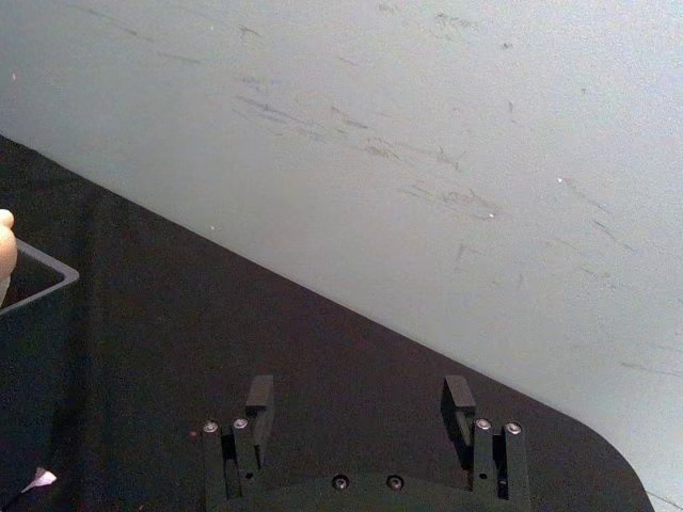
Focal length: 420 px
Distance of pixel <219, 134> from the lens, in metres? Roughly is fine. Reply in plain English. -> The z-distance from the camera to pixel <219, 134> is 0.44 metres.
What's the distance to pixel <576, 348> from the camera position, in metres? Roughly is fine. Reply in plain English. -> The distance between the lens and pixel <576, 348> is 0.41 metres.
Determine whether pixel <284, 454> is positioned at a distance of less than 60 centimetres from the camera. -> yep
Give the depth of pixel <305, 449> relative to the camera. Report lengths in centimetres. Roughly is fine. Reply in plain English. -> Pixel <305, 449> appears at a camera distance of 29 centimetres.
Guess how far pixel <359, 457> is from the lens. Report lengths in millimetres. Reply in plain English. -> In this image, the depth of pixel <359, 457> is roughly 301 millimetres.
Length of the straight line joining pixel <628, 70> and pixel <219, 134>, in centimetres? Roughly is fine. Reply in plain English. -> A string stretched from pixel <628, 70> to pixel <219, 134> would measure 36 centimetres.
